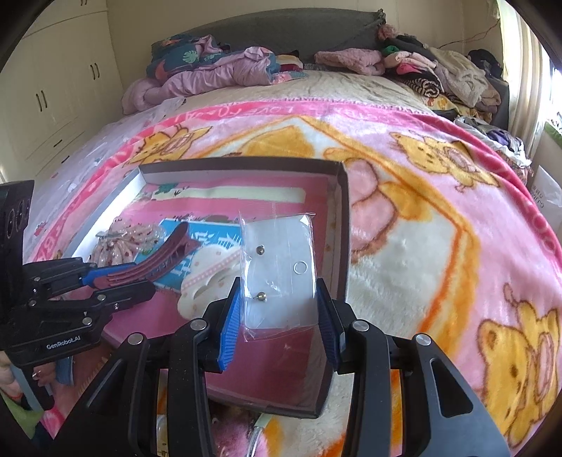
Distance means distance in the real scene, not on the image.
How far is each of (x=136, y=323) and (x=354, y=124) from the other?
48.2cm

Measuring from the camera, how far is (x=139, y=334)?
0.062 m

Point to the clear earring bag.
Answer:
[278, 274]

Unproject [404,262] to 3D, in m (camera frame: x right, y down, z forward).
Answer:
(0.110, 0.027, 0.166)

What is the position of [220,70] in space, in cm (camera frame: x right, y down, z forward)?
(-32.2, -88.9, 92.3)

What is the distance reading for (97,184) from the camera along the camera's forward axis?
351 mm

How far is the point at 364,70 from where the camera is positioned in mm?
1018

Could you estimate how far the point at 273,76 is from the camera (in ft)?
2.937

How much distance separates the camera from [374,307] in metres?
0.146

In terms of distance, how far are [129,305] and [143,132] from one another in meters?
0.550

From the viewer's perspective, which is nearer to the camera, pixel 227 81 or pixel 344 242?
pixel 344 242

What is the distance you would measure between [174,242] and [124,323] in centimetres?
9.3

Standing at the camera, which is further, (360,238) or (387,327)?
(360,238)

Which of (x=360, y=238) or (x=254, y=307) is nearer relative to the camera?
(x=254, y=307)

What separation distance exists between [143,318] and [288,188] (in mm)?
204

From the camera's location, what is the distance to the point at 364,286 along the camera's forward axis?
160mm

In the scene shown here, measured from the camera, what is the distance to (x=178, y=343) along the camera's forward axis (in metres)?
0.061

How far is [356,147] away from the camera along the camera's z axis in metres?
0.316
